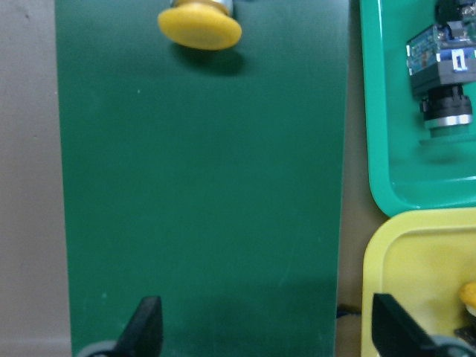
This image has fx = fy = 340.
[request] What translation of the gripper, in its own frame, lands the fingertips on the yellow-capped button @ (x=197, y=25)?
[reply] The move is 3.0 centimeters left, 12.5 centimeters up and 0.1 centimeters back.
